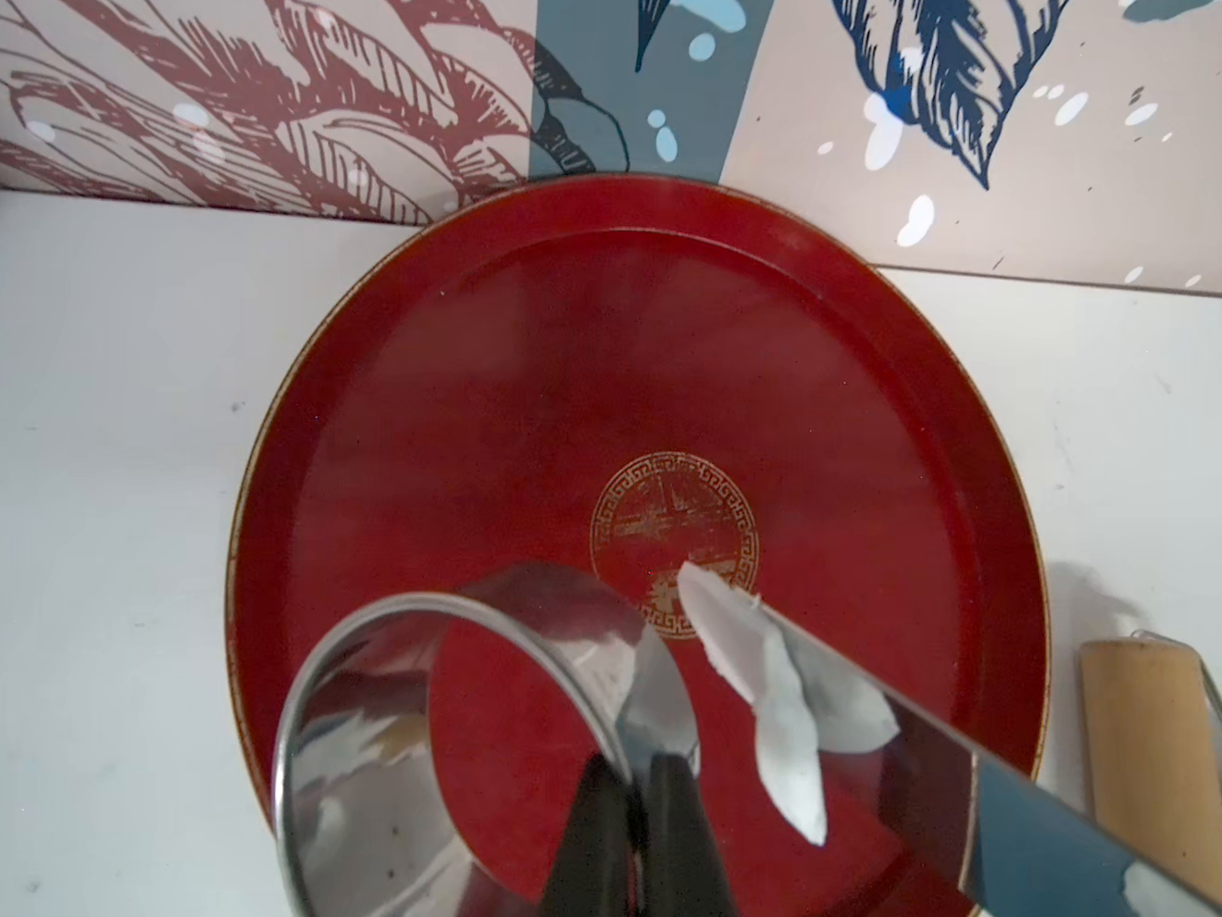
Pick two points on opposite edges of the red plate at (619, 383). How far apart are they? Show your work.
True span ≈ 30.2 cm
Opposite edges: (273, 406), (1046, 703)
Apparent span = sqrt((1046 - 273)^2 + (703 - 406)^2) = 828 px
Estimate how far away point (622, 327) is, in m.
0.280
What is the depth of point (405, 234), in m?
0.275
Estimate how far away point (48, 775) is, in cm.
18.6
